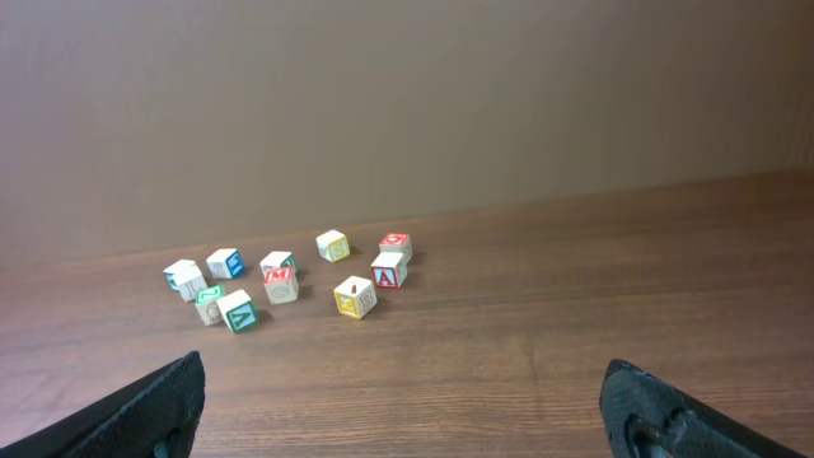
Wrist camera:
sideways alignment to the football-marked cube at x=354, y=293: left by 51 millimetres
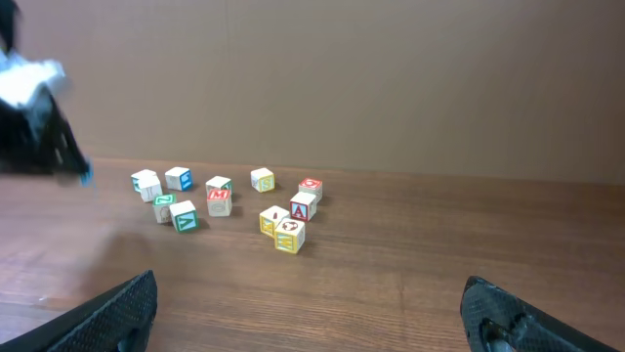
sideways alignment to the ball-marked cube at x=303, y=201: left by 11 millimetres
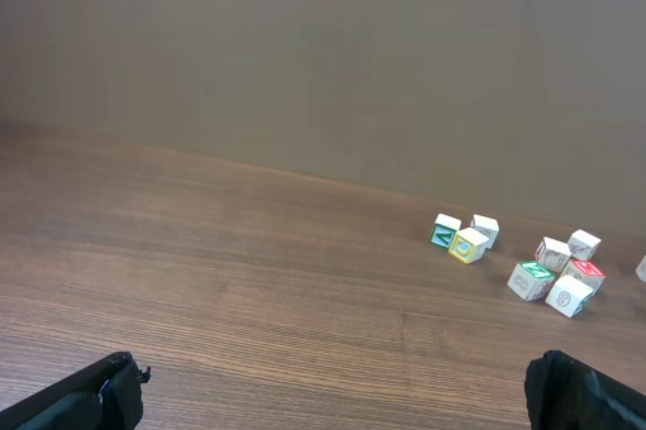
sideways alignment to the ball-marked cube at x=468, y=248: right by 150 millimetres
